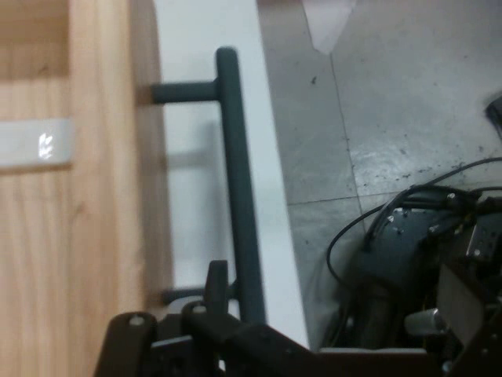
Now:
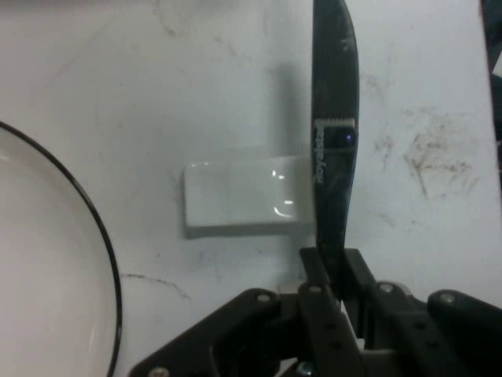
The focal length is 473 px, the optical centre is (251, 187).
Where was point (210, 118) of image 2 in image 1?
out of view
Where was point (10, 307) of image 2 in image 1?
out of view
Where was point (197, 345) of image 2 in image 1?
on the gripper
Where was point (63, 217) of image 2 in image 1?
out of view
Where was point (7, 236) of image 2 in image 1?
out of view
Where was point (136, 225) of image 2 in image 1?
out of view
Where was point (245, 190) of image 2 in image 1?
out of view
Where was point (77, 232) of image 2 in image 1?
out of view
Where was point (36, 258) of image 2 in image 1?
out of view
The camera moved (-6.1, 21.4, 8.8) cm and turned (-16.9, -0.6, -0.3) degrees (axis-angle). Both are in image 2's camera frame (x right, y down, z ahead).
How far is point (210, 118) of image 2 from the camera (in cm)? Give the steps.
Match in image 1: out of view, so can't triangulate
Depth by eye ≈ 22.4 cm
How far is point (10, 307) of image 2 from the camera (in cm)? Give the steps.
Match in image 1: out of view, so can't triangulate
Depth by eye ≈ 22.3 cm
